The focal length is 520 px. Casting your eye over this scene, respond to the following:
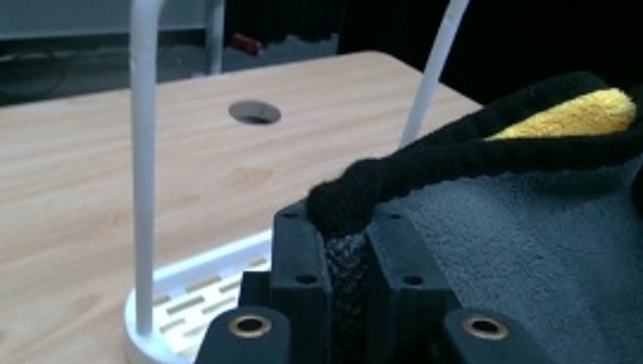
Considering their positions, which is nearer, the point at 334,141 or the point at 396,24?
the point at 334,141

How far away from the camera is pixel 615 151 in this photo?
6.79 inches

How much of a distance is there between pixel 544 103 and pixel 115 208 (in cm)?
26.9

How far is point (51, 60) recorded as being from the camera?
1.863 metres

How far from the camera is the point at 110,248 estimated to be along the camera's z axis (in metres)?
0.306

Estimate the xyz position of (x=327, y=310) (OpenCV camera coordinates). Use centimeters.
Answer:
(0.1, 1.9, 7.6)

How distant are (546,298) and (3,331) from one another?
25.0cm

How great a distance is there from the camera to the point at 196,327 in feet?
0.842

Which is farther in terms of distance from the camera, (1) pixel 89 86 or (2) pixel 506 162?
(1) pixel 89 86

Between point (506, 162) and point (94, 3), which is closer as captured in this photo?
point (506, 162)

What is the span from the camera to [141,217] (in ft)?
0.618

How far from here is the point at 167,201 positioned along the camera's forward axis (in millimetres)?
356

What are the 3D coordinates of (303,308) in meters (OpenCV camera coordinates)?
(-0.003, 0.019, 0.075)

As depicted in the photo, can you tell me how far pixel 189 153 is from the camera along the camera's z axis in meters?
0.409

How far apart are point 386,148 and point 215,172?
162mm

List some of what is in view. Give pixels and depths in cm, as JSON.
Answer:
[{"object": "yellow underside", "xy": [572, 115], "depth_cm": 17.9}]

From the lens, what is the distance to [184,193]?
1.200 ft

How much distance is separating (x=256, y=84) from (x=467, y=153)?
0.427m
